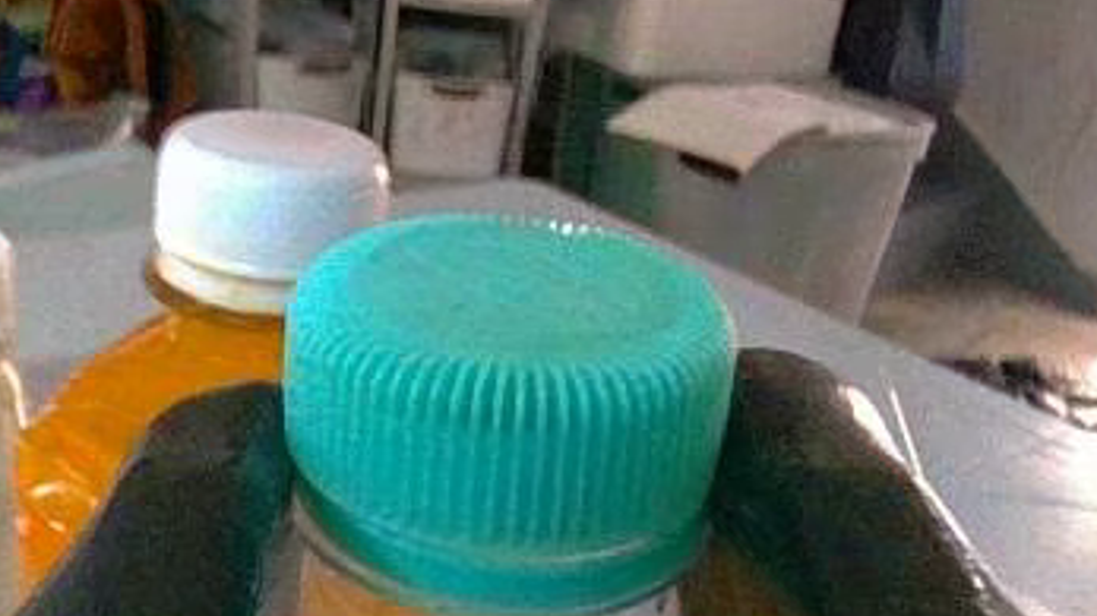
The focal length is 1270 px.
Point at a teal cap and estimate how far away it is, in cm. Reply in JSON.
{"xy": [507, 386], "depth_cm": 7.6}
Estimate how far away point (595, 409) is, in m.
0.08
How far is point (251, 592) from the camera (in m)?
0.07
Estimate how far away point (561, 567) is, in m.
0.08
